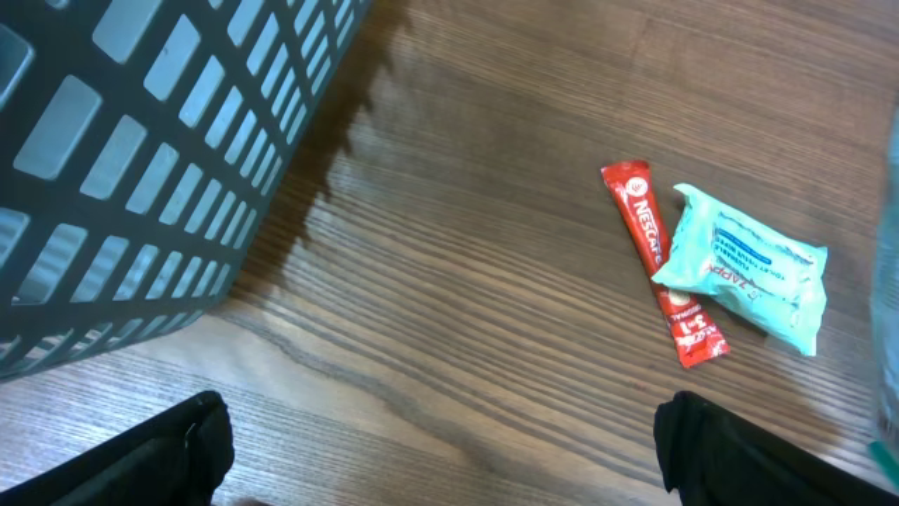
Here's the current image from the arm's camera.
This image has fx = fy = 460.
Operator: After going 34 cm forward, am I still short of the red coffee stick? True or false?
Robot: False.
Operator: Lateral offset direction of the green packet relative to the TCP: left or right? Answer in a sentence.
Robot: Relative to the gripper, the green packet is on the right.
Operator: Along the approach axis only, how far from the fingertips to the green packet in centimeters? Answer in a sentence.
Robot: Projected onto the approach axis, the distance from the fingertips to the green packet comes to 20.2 cm.
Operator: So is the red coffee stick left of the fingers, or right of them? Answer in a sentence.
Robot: The red coffee stick is positioned to the gripper's right.
